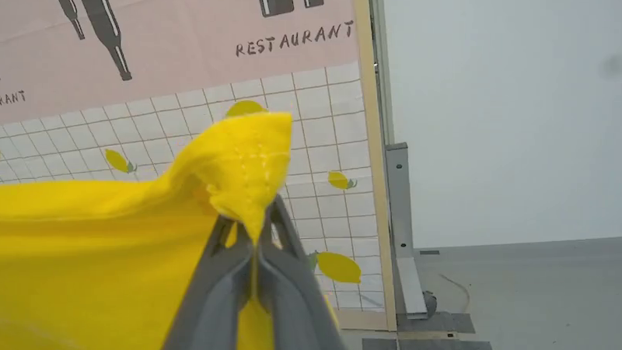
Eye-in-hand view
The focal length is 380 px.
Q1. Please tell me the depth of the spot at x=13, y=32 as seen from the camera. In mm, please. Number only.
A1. 561

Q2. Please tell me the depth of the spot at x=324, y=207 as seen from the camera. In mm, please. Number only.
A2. 709

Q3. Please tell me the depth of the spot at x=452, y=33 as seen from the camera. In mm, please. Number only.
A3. 704

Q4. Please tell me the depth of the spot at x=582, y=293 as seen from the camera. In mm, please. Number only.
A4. 905

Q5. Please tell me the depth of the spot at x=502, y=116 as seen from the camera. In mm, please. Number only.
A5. 784

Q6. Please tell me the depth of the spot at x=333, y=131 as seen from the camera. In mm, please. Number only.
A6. 627

